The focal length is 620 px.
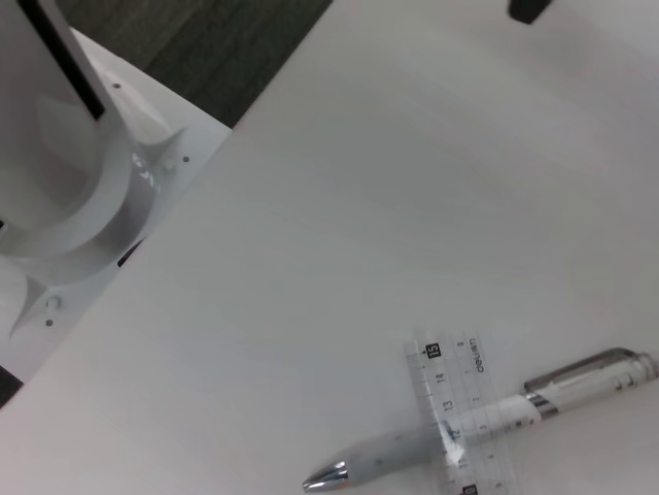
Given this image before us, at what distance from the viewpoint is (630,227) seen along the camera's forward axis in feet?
0.851

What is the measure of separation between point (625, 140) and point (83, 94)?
1.634 feet

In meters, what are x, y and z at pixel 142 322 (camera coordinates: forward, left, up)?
(0.237, 0.073, -0.028)

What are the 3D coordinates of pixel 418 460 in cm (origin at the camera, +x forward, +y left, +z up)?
(22.5, -2.9, -7.6)

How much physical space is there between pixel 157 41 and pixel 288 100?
101.1 cm

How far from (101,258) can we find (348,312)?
51.7cm

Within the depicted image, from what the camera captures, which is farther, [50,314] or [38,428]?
[50,314]

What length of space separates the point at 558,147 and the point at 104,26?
43.84 inches

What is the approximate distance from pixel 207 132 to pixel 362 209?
2.065 feet

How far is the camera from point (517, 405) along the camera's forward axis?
22.9 centimetres

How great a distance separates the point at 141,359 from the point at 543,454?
15.2cm

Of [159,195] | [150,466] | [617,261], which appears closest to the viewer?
[150,466]

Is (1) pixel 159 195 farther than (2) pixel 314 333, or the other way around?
(1) pixel 159 195

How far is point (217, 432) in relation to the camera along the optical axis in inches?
8.93

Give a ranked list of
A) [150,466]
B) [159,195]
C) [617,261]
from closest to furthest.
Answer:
[150,466], [617,261], [159,195]

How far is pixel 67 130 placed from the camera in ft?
1.967

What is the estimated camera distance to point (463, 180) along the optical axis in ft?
0.859

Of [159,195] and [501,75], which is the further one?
[159,195]

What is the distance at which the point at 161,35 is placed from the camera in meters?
1.177

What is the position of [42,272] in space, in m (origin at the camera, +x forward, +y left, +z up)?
(0.667, 0.311, -0.025)

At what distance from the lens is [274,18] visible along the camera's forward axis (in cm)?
120.4

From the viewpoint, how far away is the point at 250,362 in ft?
0.771

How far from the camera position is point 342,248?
0.250 meters
